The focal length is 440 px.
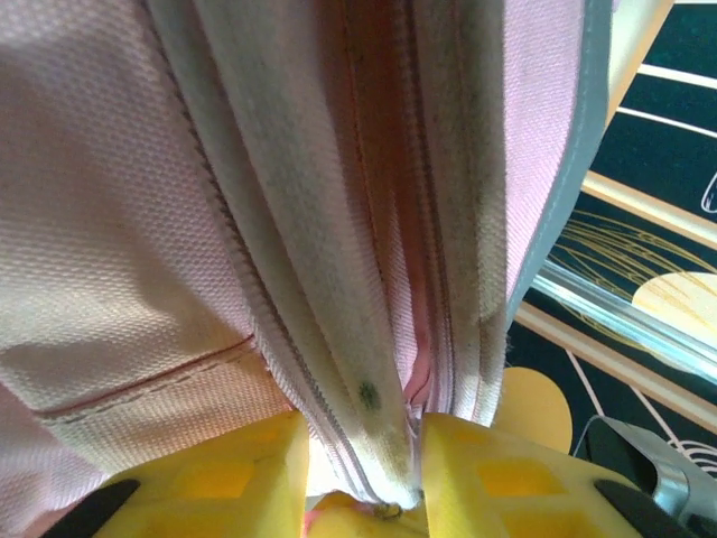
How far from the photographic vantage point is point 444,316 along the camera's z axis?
0.301 ft

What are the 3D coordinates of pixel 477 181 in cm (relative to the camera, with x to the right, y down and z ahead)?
(2.2, -1.6, 7.9)

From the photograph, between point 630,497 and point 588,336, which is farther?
point 588,336

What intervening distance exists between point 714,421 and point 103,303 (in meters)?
0.931

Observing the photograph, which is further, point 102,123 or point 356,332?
point 356,332

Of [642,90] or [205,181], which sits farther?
[642,90]

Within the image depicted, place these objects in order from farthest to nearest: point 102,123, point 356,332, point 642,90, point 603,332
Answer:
1. point 603,332
2. point 642,90
3. point 356,332
4. point 102,123

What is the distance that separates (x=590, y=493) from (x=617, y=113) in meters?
0.568

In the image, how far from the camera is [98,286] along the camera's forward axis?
0.069m

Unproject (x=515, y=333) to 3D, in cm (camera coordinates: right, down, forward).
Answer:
(29.4, 11.4, 81.4)

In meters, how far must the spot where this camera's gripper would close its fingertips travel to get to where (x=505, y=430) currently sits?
0.742

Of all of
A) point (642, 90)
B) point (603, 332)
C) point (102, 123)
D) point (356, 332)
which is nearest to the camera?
point (102, 123)

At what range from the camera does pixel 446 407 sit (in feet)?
0.332

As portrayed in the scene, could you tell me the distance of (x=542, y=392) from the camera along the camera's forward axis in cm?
76.7

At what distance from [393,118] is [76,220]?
2.07 inches

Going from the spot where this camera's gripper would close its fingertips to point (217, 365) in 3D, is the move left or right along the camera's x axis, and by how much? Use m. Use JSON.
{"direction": "left", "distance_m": 0.027}

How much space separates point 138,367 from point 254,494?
0.104ft

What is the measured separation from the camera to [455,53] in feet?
0.220

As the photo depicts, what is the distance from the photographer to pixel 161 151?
0.064 metres

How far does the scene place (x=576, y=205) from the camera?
0.669 m

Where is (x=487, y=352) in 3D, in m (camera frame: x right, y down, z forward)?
(0.029, 0.018, 0.096)

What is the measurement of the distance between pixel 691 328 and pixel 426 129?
869mm

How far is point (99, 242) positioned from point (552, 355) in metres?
0.836

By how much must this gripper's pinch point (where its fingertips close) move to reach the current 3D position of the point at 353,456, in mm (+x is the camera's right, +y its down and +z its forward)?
(-2, 6, 1)

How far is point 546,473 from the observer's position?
0.226 ft

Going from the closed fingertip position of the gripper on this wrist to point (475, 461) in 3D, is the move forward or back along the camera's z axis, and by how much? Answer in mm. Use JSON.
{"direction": "back", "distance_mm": 24}

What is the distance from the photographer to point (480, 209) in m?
0.082
